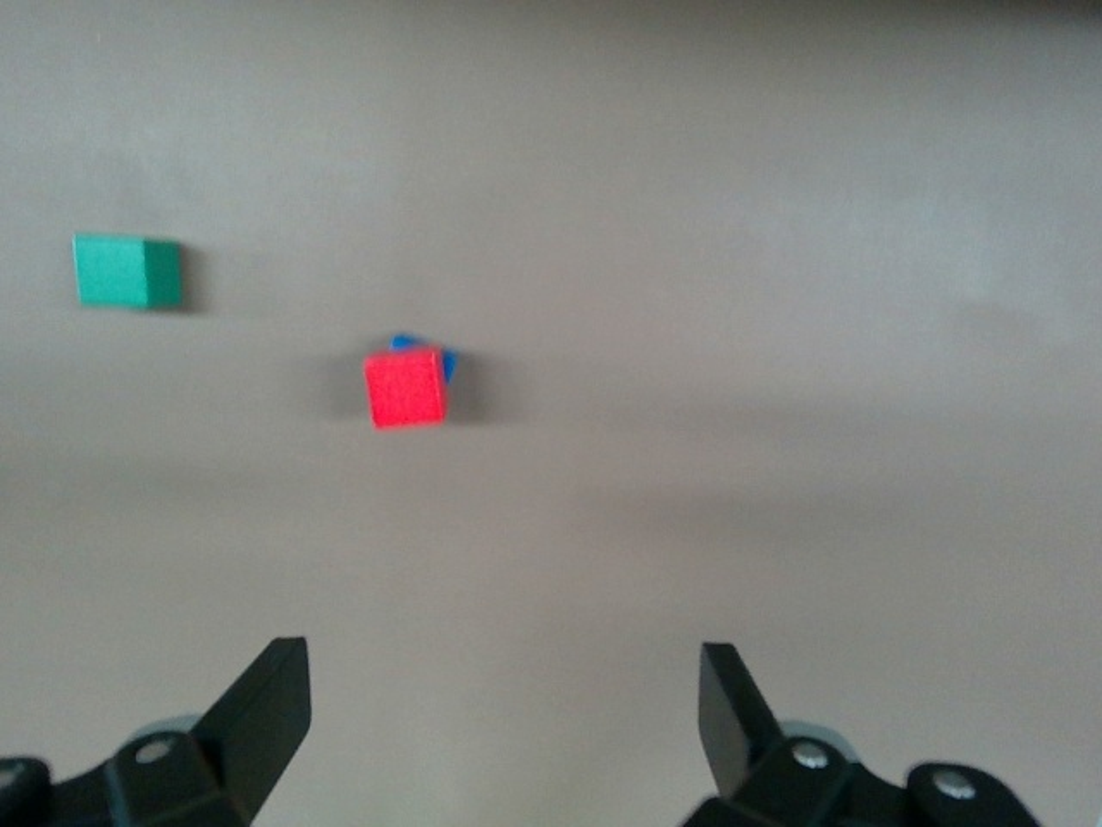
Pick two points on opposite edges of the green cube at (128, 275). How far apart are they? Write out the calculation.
Actual span ≈ 4.9 cm
Endpoints: (128, 236), (128, 305)
Span in pixels = 305 − 236 = 69 px
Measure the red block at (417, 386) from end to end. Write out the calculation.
Actual span ≈ 5.4 cm
Endpoints: (368, 391), (445, 384)
Span in pixels = √((445 − 368)² + (391 − 384)²) = 77 px
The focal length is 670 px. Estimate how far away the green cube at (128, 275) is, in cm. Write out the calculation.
Depth = focal length × actual span ÷ span in pixels = 670 × 4.9 ÷ 69 = 47.6 cm
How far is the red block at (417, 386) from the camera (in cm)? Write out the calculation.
Depth = focal length × actual span ÷ span in pixels = 670 × 5.4 ÷ 77 = 47.0 cm
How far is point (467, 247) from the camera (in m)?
0.53
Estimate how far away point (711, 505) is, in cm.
59.5
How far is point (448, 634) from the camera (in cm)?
60.5
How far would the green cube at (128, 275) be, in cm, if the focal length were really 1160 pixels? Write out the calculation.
Depth = focal length × actual span ÷ span in pixels = 1160 × 4.9 ÷ 69 = 82.4 cm
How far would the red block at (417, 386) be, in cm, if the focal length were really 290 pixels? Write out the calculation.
Depth = focal length × actual span ÷ span in pixels = 290 × 5.4 ÷ 77 = 20.3 cm
